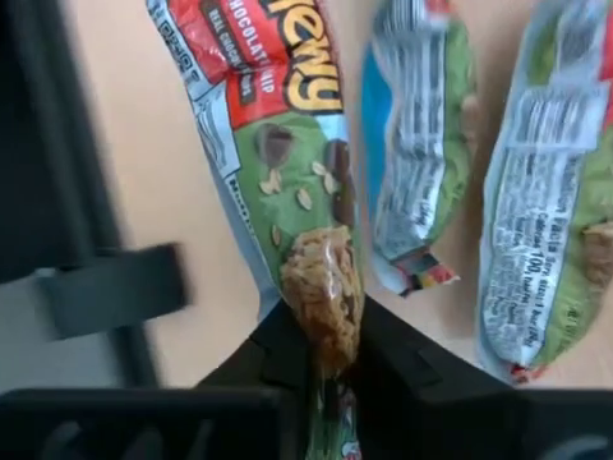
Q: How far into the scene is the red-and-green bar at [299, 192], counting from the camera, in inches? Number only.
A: 3.0
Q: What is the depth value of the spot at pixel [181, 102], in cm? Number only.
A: 15.1
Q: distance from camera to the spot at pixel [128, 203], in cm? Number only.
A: 15.5
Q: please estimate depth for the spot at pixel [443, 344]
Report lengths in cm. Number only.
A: 15.8
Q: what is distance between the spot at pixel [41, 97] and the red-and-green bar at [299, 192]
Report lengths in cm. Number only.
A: 13.1
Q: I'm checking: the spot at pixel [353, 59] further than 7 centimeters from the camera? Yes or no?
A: yes
